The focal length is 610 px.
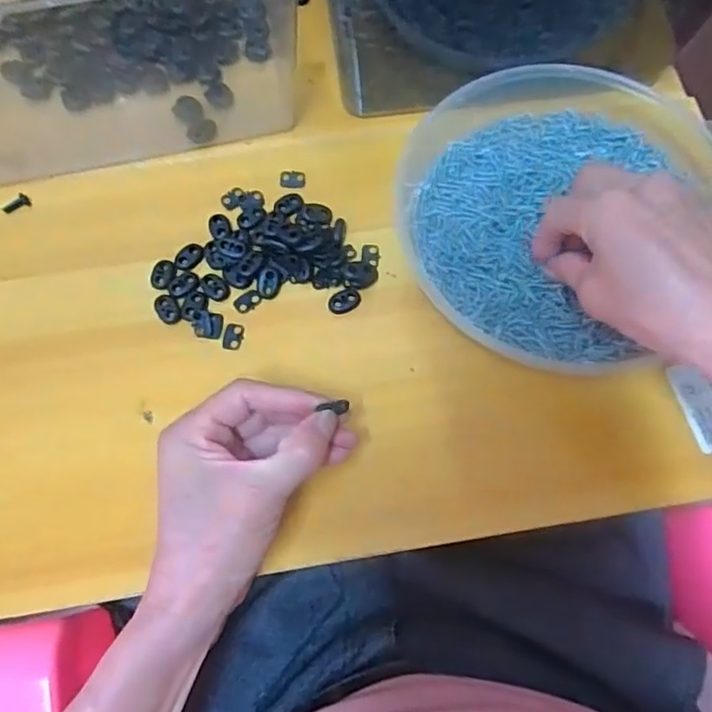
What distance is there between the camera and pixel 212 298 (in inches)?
16.20

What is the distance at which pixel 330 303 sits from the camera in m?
0.409

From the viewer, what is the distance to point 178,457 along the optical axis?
11.97 inches

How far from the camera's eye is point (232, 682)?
1.206ft

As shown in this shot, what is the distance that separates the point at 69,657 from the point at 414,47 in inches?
17.09

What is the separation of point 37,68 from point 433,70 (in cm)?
30.7

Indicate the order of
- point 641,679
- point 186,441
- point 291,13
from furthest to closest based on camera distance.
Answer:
point 291,13
point 641,679
point 186,441

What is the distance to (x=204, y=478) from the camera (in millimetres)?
299

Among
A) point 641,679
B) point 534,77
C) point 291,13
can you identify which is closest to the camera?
point 641,679

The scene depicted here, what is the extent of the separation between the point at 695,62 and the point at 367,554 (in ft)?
3.008

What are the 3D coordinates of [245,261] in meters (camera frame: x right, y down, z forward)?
(-0.075, -0.064, 0.411)

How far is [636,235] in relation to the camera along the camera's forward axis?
0.302 m

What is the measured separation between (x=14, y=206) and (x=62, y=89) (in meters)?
0.103

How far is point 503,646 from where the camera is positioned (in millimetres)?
381

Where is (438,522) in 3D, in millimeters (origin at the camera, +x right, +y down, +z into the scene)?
(49, 100, 364)

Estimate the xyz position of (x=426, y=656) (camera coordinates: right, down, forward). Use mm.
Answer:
(42, 182, 367)

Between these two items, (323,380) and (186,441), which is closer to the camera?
(186,441)

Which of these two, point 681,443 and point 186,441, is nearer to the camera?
point 186,441

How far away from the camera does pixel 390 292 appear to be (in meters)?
0.417

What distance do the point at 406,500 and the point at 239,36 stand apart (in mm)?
379

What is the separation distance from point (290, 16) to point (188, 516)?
396 mm

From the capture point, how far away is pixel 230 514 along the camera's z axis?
0.965 ft
